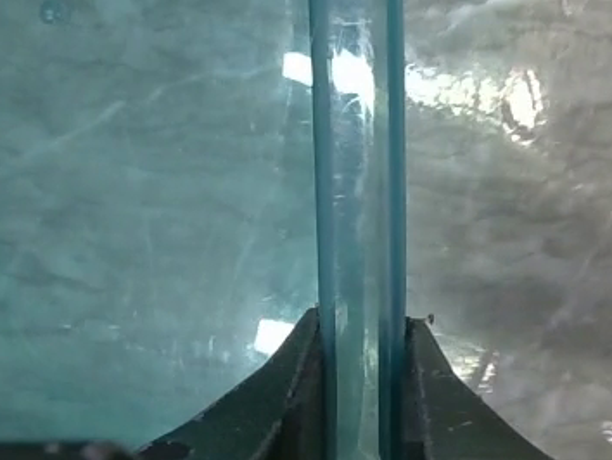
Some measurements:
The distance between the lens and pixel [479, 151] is 18 centimeters.
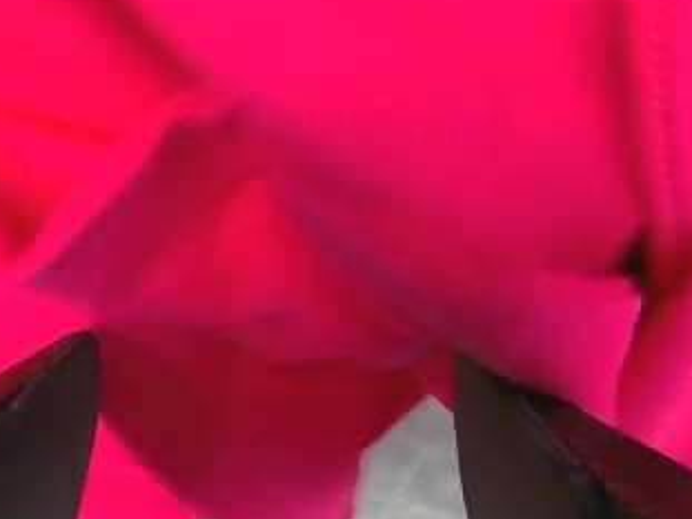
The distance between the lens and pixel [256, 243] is 13 centimeters.
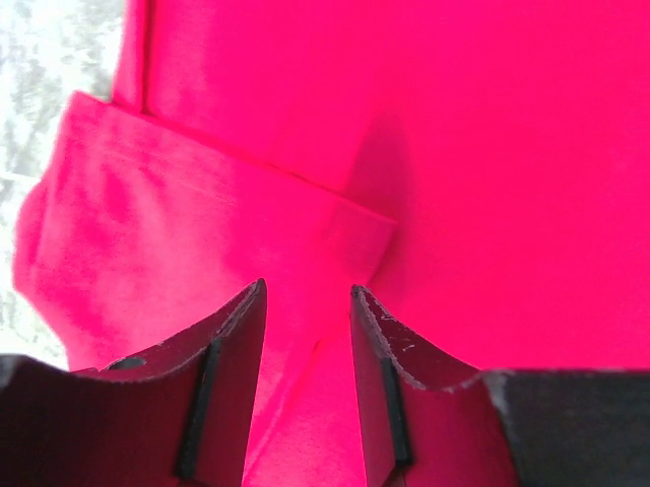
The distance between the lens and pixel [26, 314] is 24 centimeters.
